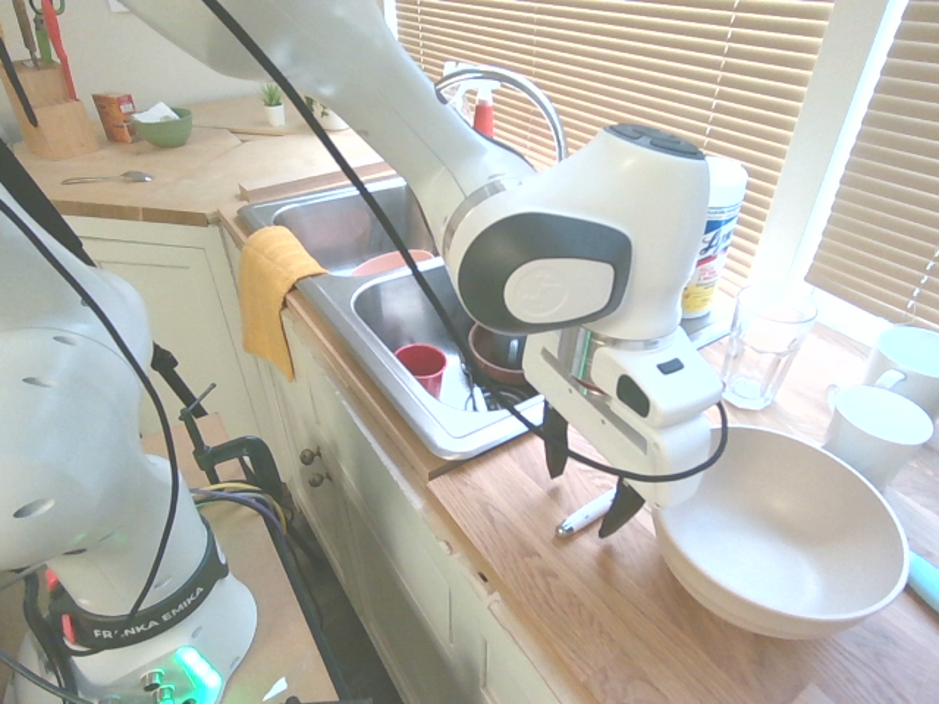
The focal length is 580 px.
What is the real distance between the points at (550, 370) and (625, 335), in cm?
12.6
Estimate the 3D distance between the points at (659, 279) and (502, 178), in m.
0.123
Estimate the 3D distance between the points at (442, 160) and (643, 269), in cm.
16.5
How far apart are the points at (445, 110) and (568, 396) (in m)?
0.253
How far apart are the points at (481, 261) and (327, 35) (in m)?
0.141
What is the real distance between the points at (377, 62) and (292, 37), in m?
0.103
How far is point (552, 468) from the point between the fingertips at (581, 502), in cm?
4.3
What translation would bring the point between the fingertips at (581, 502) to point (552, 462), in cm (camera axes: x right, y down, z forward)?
-2.7, -3.6, 1.3
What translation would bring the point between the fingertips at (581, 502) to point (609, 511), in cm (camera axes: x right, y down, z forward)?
1.3, -0.8, -5.9
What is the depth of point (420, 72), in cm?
38.6
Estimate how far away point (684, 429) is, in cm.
40.6
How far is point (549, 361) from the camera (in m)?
0.523
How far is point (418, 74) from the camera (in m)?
0.384
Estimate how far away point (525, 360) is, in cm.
55.7
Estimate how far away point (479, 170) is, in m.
0.402
